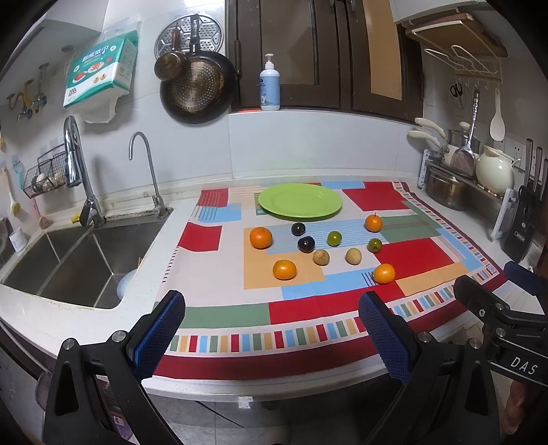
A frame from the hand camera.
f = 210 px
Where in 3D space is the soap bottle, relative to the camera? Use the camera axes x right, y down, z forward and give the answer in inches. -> (-0.2, -17.1, 19.3)
